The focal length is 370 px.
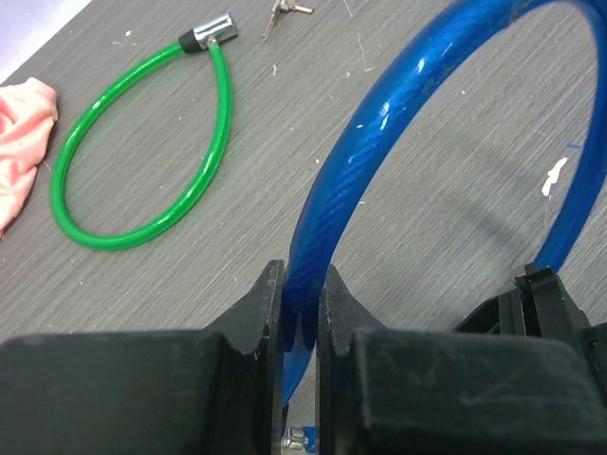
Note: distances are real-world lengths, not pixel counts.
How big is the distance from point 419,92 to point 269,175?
0.777 ft

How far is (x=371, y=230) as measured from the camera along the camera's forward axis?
270 mm

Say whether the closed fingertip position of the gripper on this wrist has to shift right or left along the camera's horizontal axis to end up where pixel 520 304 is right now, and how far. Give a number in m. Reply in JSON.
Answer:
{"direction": "right", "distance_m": 0.097}

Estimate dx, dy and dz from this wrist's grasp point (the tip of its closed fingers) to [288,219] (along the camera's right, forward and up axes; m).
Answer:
(-0.009, 0.141, 0.025)

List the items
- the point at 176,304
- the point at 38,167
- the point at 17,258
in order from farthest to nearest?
the point at 38,167 → the point at 17,258 → the point at 176,304

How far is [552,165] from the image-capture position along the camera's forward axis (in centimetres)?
25.2

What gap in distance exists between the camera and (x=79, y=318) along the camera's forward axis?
311 mm

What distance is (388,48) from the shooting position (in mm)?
323

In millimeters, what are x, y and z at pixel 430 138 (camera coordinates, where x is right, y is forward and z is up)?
(96, 283, 69)

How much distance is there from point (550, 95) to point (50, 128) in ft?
1.535

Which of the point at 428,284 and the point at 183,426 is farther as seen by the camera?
the point at 428,284

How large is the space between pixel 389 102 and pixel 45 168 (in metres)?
0.425

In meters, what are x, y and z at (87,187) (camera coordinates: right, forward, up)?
(-0.212, 0.362, 0.041)

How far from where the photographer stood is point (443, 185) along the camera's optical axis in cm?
26.7

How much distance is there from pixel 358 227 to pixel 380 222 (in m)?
0.017

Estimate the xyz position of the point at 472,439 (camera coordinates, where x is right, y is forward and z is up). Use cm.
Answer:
(1.4, 3.0, -1.7)

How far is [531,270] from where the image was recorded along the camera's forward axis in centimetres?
15.8

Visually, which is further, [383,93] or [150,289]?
[150,289]

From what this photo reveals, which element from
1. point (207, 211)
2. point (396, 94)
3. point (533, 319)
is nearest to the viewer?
point (396, 94)

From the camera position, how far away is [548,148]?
0.256 metres

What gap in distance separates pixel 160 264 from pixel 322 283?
23.7cm

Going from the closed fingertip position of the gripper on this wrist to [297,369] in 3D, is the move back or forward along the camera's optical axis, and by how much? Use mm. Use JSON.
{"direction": "back", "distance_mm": 21}

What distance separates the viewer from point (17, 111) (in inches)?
15.64

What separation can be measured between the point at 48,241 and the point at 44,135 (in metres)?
0.120

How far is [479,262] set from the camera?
0.243 meters

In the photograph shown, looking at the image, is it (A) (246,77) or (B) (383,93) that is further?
(A) (246,77)

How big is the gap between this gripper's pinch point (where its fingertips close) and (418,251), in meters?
0.134
